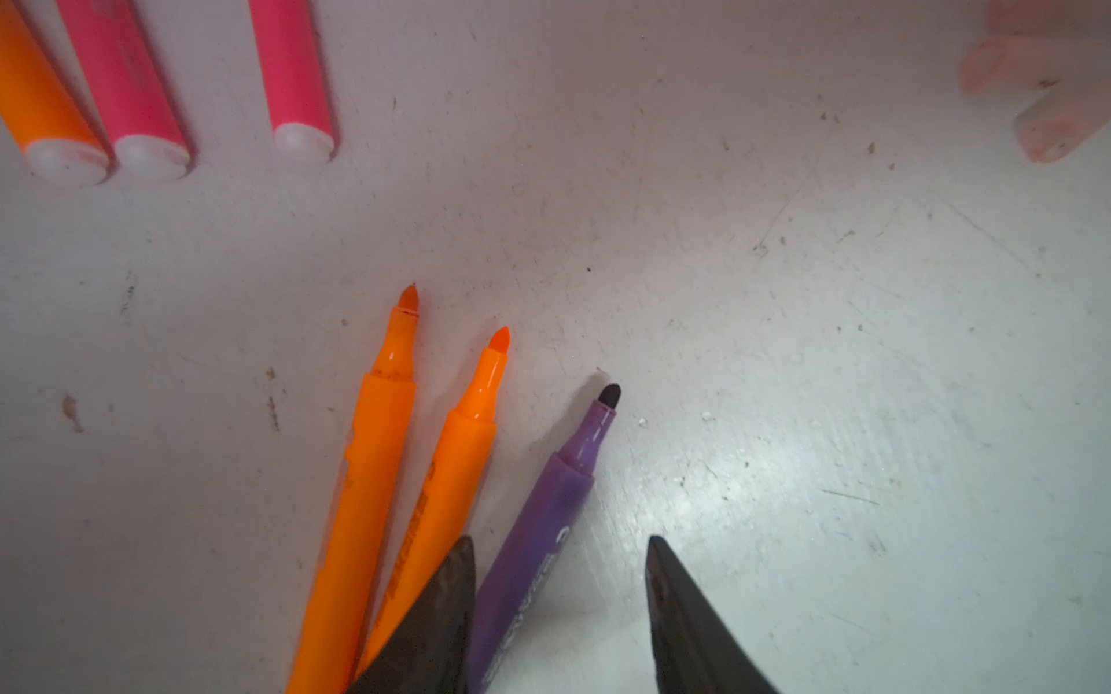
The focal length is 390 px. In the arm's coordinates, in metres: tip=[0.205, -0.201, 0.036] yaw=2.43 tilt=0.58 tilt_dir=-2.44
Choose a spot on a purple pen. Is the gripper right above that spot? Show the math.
Purple pen: at (541, 529)
Where the gripper would land: (553, 539)
Error right in the picture ≈ -0.003 m
Error up in the picture ≈ 0.003 m
Picture right, in the arm's axes = (cos(yaw), sin(yaw)) = (cos(2.43), sin(2.43)) = (-0.757, 0.653)
Picture up, in the arm's axes = (-sin(yaw), cos(yaw)) = (-0.653, -0.757)
Move = error right · picture right + error up · picture up = -0.003 · (-0.757, 0.653) + 0.003 · (-0.653, -0.757) = (0.000, -0.004) m
Target = tip + move = (0.205, -0.201) + (0.000, -0.004) = (0.205, -0.205) m
Length of the move = √(0.000² + (-0.004)²) = 0.004 m
Lined up (within 0.02 m)? 0.004 < 0.02, so yes
